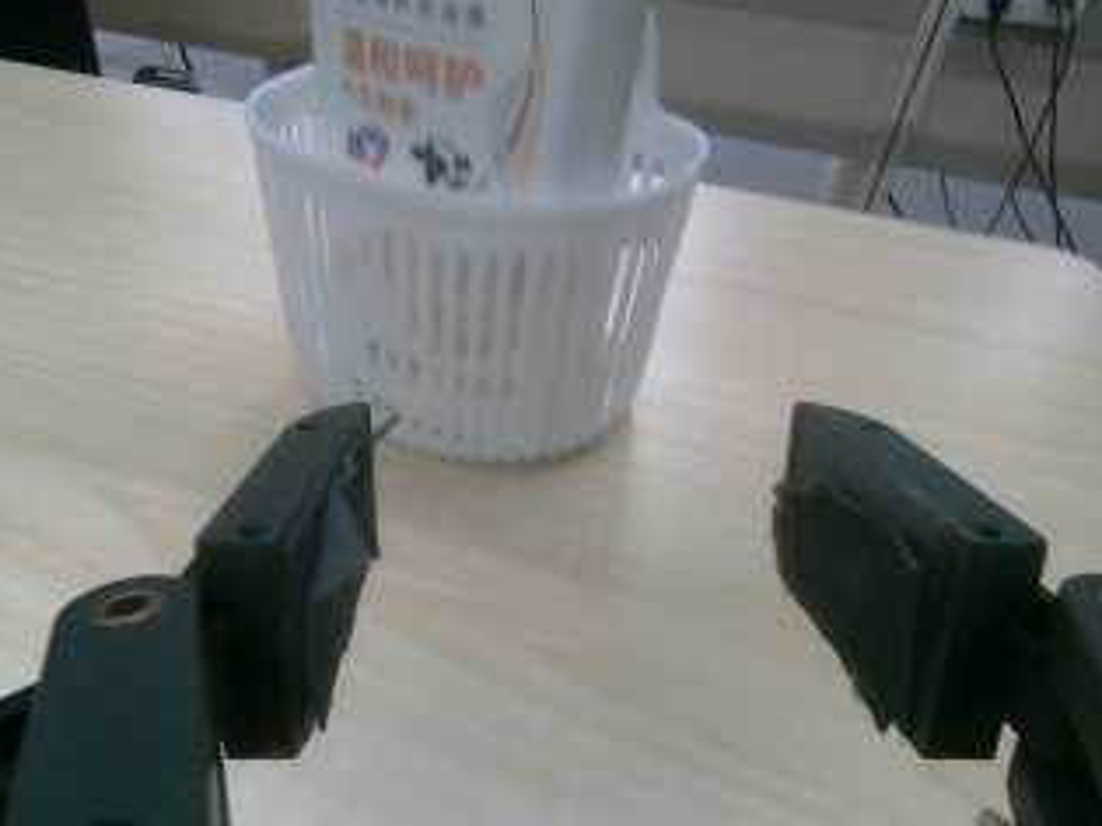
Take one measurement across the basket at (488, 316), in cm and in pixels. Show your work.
Actual span ≈ 12.3 cm
Edge pixels: (276, 251), (658, 294)
Span in the image = √((658 − 276)² + (294 − 251)²) = 384 px
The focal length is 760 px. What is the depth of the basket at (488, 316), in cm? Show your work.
Distance = focal length × actual span ÷ span in the image = 760 × 12.3 ÷ 384 = 24.3 cm
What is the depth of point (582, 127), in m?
0.202
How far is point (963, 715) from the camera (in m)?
0.072
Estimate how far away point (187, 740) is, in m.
0.052
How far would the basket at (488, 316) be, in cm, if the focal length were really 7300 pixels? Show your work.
Distance = focal length × actual span ÷ span in the image = 7300 × 12.3 ÷ 384 = 233.8 cm
